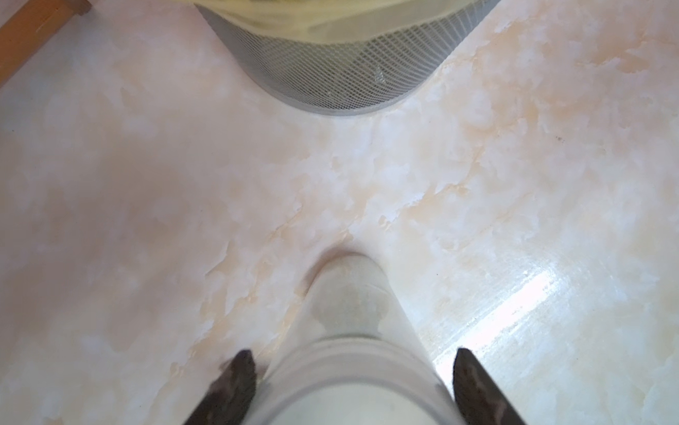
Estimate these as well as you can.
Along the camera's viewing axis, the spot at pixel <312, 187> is 0.249 metres out.
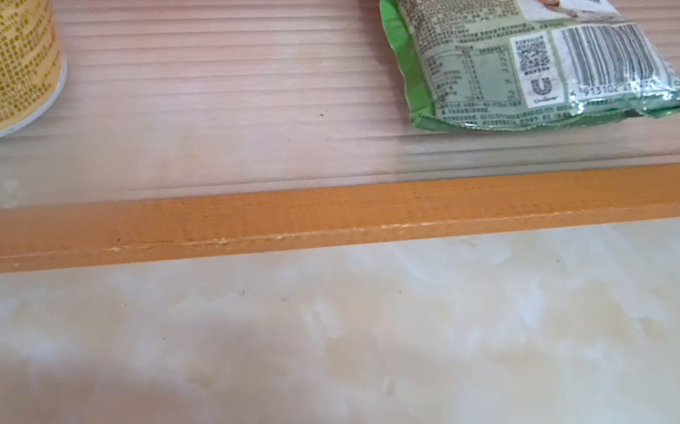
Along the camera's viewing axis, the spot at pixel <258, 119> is 0.209 metres out.
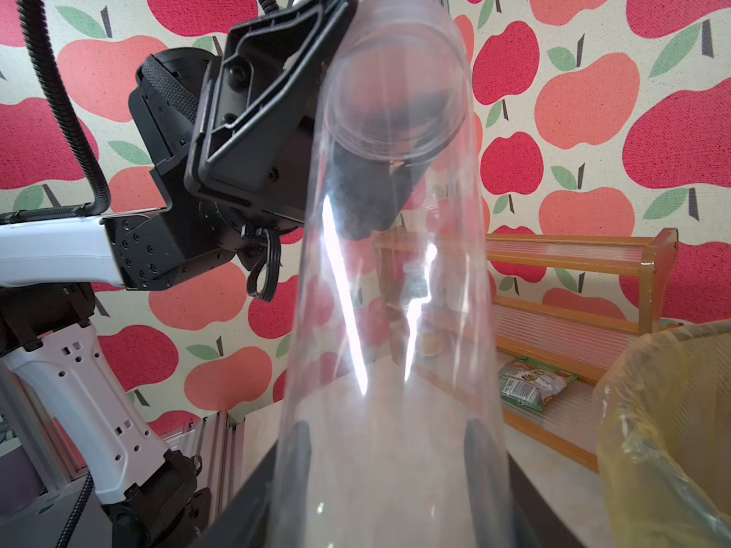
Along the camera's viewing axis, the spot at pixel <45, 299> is 0.335 metres out.
